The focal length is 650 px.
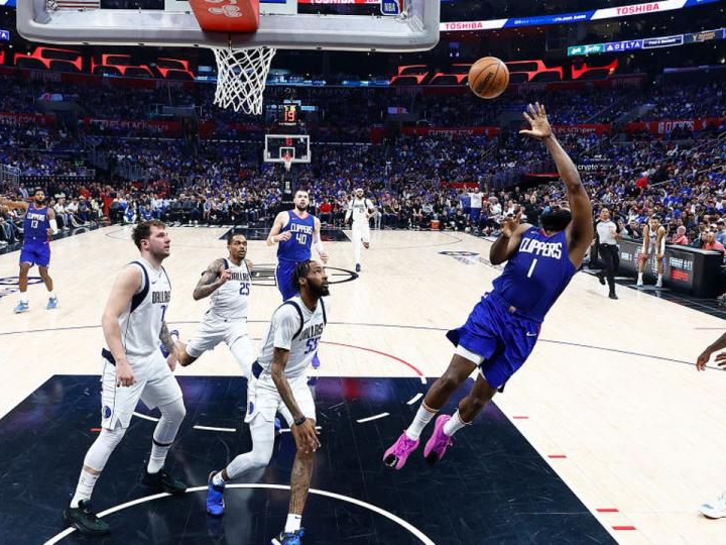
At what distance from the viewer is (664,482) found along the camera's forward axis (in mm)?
4900

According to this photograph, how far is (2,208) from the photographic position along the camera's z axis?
19287 millimetres

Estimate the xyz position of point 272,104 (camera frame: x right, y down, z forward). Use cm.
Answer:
(-626, -1165, 4505)

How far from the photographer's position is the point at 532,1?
43943 mm

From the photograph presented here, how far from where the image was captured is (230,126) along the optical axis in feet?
150

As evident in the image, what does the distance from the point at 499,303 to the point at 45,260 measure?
8.26 m

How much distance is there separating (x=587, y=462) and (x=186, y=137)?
4351 cm

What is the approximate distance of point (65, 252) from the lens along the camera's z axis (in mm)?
18128

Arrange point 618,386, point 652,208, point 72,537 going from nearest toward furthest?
point 72,537 < point 618,386 < point 652,208

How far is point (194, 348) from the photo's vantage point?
6.00m

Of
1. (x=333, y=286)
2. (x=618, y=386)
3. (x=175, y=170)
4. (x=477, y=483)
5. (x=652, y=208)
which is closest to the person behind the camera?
(x=477, y=483)

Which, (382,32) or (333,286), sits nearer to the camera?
(382,32)

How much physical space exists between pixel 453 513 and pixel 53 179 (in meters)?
35.4

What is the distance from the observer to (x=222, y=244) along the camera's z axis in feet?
70.2

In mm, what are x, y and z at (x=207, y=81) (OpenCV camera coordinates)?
(-10802, -13251, 45054)

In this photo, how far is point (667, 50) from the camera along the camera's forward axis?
140 feet

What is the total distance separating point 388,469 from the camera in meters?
5.05

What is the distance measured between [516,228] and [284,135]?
3796 centimetres

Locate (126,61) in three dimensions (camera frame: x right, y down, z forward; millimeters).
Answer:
(-16715, -14934, 45975)

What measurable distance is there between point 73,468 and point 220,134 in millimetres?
43001

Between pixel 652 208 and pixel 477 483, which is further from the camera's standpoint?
pixel 652 208

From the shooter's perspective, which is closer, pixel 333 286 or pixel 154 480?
pixel 154 480

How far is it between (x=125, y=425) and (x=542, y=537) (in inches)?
107
